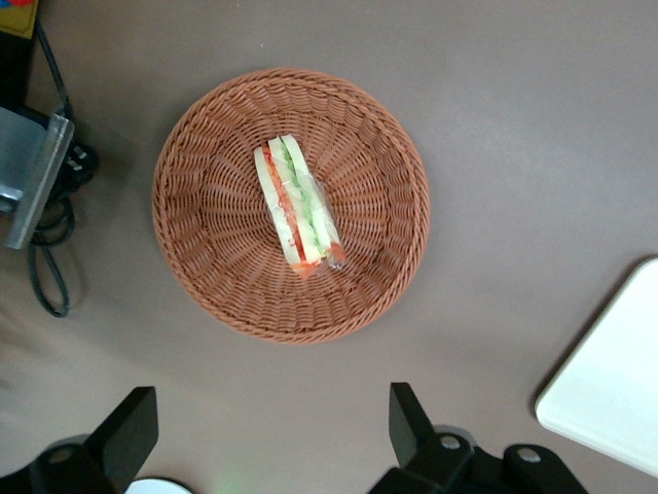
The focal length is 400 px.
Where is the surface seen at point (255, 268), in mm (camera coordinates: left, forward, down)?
(92, 483, 19)

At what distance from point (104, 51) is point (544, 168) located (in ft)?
1.65

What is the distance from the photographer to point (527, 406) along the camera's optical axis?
1.763ft

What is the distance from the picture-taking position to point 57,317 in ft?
1.74

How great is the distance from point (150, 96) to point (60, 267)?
25.0 centimetres

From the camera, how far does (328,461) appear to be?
1.898 ft

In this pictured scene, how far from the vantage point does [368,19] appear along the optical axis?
41.0 cm

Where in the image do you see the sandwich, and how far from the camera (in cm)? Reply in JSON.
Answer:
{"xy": [299, 209], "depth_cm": 36.6}

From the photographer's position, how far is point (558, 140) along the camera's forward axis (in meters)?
0.44

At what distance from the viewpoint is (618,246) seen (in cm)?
47.0

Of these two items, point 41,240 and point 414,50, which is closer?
point 414,50

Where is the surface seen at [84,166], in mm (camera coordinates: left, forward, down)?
(277, 444, -96)

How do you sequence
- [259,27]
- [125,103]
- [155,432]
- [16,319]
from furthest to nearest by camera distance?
[16,319] → [125,103] → [259,27] → [155,432]

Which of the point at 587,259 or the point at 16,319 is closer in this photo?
the point at 587,259

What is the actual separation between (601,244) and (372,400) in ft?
1.14

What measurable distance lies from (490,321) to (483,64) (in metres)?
0.30

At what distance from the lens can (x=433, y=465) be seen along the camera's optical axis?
95 mm

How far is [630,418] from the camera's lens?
533 millimetres
